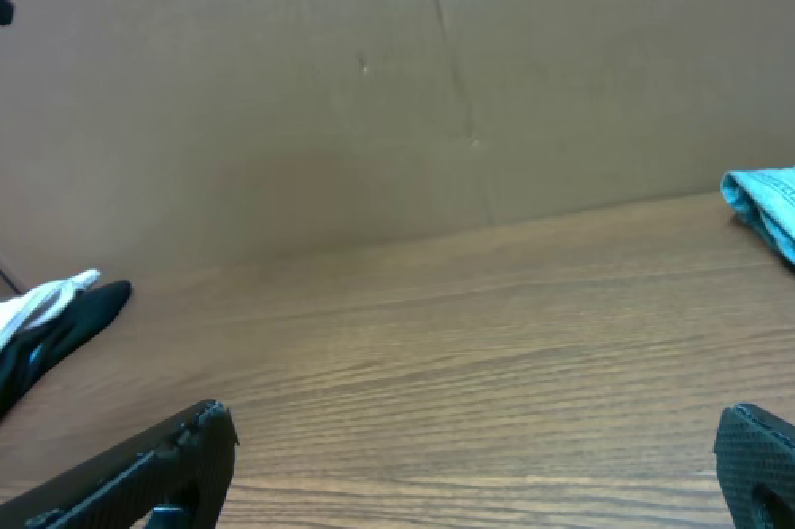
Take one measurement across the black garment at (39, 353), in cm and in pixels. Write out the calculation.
True span ≈ 5.4 cm
Edge pixels: (22, 334), (52, 367)
Span in pixels = sqrt((52 - 22)^2 + (367 - 334)^2) = 45 px
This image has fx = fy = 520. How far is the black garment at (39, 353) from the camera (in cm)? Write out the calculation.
Distance = focal length * true span / span in pixels = 520 * 5.4 / 45 = 62.4 cm
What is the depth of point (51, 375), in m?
0.58
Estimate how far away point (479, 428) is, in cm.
35.1
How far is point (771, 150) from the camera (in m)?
0.56
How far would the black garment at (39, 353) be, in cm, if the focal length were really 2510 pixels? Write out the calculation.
Distance = focal length * true span / span in pixels = 2510 * 5.4 / 45 = 301.2 cm
